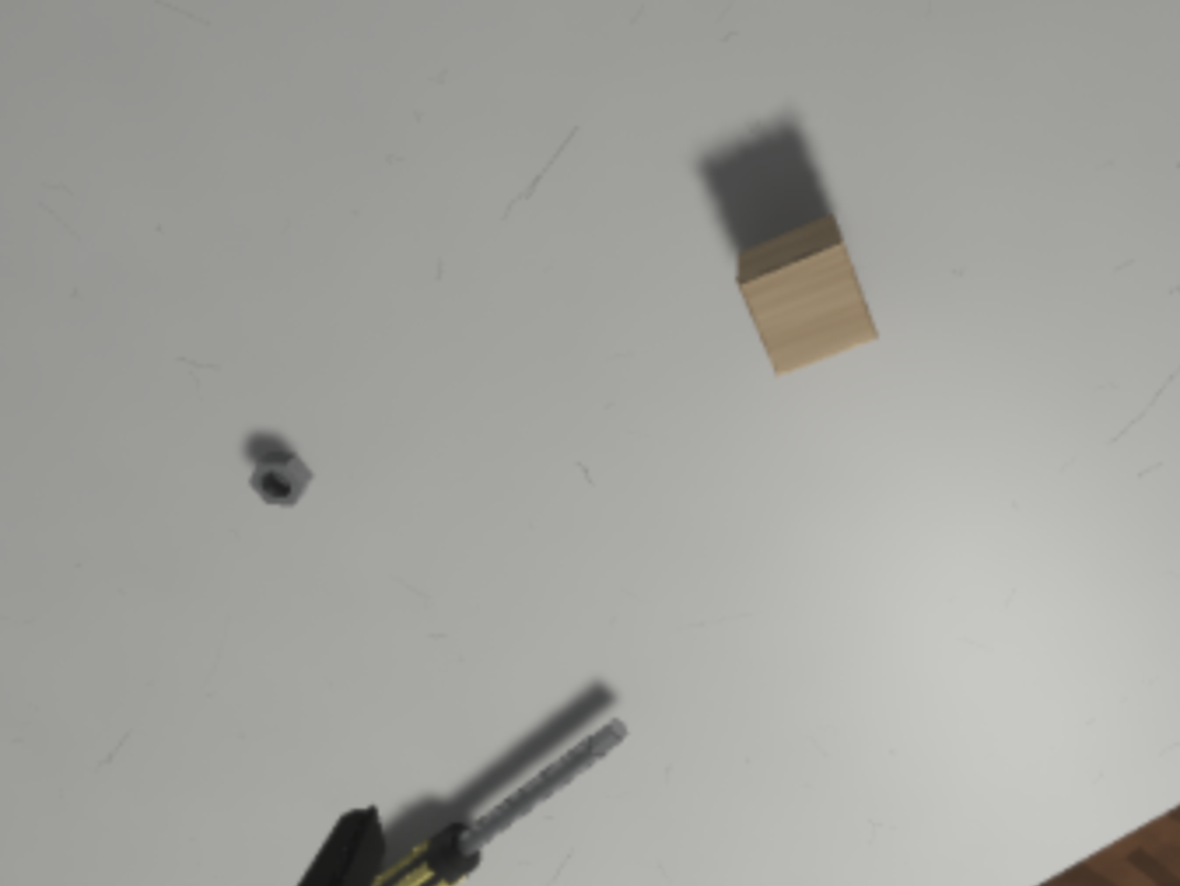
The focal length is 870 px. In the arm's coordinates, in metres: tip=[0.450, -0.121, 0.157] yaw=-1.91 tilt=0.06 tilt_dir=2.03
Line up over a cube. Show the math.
Cube: at (803, 295)
Spot straight below the gripper: (770, 350)
Gap right in the picture ≈ 0.006 m
Gap up in the picture ≈ 0.021 m
Picture right, in the arm's axes = (cos(yaw), sin(yaw)) = (cos(-1.91), sin(-1.91)) = (-0.333, -0.943)
Picture up, in the arm's axes = (-sin(yaw), cos(yaw)) = (0.943, -0.333)
Move = gap right × picture right + gap up × picture up = 0.006 × (-0.333, -0.943) + 0.021 × (0.943, -0.333) = (0.018, -0.013) m
Target = tip + move = (0.450, -0.121) + (0.018, -0.013) = (0.468, -0.134) m
Length of the move = √(0.018² + (-0.013)²) = 0.022 m
Lined up already (within 0.02 m)? 0.022 ≥ 0.02, so no
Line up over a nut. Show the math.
Nut: at (274, 485)
Spot straight below the gripper: (770, 350)
Gap right in the picture ≈ -0.134 m
Gap up in the picture ≈ -0.040 m
Picture right, in the arm's axes = (cos(yaw), sin(yaw)) = (cos(-1.91), sin(-1.91)) = (-0.333, -0.943)
Picture up, in the arm's axes = (-sin(yaw), cos(yaw)) = (0.943, -0.333)
Move = gap right × picture right + gap up × picture up = -0.134 × (-0.333, -0.943) + (-0.040) × (0.943, -0.333) = (0.007, 0.140) m
Target = tip + move = (0.450, -0.121) + (0.007, 0.140) = (0.457, 0.019) m
Length of the move = √(0.007² + 0.140²) = 0.140 m
Lined up already (within 0.02 m)? 0.140 ≥ 0.02, so no
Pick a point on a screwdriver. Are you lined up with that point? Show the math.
Screwdriver: at (463, 845)
Spot straight below the gripper: (770, 350)
Gap right in the picture ≈ -0.098 m
Gap up in the picture ≈ -0.174 m
Picture right, in the arm's axes = (cos(yaw), sin(yaw)) = (cos(-1.91), sin(-1.91)) = (-0.333, -0.943)
Picture up, in the arm's axes = (-sin(yaw), cos(yaw)) = (0.943, -0.333)
Move = gap right × picture right + gap up × picture up = -0.098 × (-0.333, -0.943) + (-0.174) × (0.943, -0.333) = (-0.131, 0.150) m
Target = tip + move = (0.450, -0.121) + (-0.131, 0.150) = (0.319, 0.029) m
Length of the move = √((-0.131)² + 0.150²) = 0.199 m
Lined up (within 0.02 m)? 0.199 ≥ 0.02, so no
